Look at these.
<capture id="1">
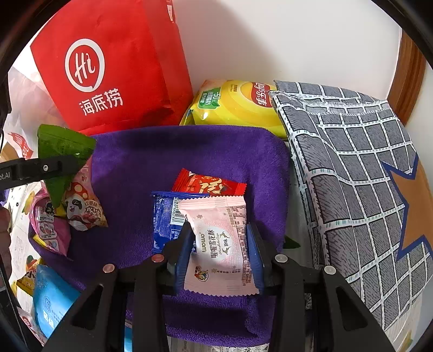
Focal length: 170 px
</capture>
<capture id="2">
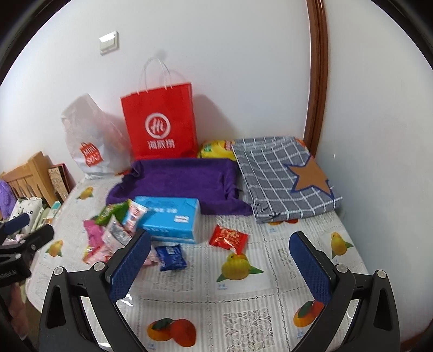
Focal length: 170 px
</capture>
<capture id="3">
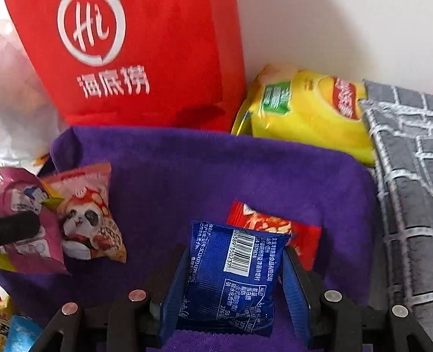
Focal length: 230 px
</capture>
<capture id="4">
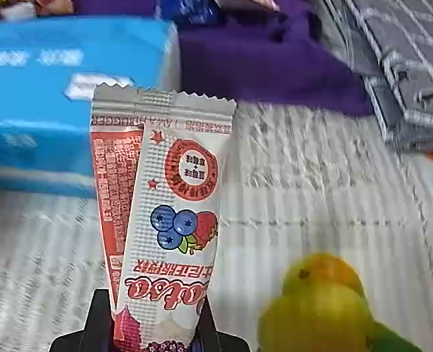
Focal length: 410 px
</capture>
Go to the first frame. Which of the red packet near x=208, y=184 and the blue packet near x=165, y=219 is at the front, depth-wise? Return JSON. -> {"value": "blue packet"}
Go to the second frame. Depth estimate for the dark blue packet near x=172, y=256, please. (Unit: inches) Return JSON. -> {"value_in": 11.1}
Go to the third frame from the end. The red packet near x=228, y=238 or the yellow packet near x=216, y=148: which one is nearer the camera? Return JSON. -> {"value": "red packet"}
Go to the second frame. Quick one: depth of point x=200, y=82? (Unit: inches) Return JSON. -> {"value_in": 20.1}
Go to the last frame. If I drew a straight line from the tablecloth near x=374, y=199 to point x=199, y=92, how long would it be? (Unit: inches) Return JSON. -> {"value_in": 4.7}
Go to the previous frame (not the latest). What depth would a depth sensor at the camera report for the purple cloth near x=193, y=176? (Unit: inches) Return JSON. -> {"value_in": 8.5}
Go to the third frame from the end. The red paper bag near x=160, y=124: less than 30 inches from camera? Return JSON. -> {"value": true}
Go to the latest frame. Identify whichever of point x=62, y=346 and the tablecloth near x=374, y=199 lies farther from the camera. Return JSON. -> {"value": "tablecloth near x=374, y=199"}
